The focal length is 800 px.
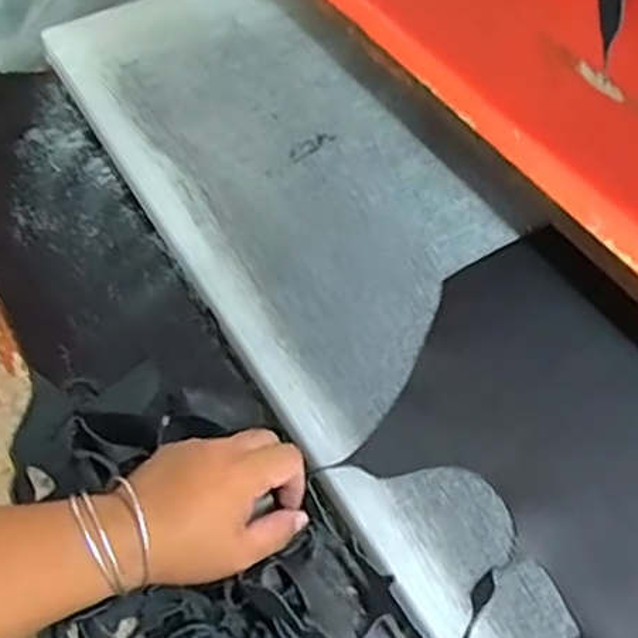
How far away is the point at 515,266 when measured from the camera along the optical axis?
2.043 ft

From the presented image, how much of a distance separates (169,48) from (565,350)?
1.510 ft

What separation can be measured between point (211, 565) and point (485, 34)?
0.419 meters

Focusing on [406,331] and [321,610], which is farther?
[406,331]

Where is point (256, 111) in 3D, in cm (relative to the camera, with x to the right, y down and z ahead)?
(-5.6, -18.9, 70.8)

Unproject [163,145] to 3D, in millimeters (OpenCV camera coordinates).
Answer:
(-136, -153, 685)

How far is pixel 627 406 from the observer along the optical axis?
0.553m

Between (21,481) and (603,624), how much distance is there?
1.211ft

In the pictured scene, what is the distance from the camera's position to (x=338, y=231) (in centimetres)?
64.8

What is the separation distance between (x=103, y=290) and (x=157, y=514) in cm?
22.8

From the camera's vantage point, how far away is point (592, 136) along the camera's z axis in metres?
0.537

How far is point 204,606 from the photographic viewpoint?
49.8 centimetres

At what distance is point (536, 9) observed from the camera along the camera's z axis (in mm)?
529

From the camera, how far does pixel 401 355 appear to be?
57.5 cm

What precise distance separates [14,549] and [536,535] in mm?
302

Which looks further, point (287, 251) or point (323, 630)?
point (287, 251)

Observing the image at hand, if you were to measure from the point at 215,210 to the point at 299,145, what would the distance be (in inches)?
3.79

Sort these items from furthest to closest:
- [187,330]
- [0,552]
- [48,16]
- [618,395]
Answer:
[48,16] > [187,330] > [618,395] > [0,552]

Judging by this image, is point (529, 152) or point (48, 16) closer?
point (529, 152)

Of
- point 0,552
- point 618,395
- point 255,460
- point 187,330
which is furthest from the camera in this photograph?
point 187,330

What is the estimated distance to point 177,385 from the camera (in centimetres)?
58.0

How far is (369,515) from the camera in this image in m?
0.510

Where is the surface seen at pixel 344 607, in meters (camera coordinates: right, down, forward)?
(0.016, 0.175, 0.506)
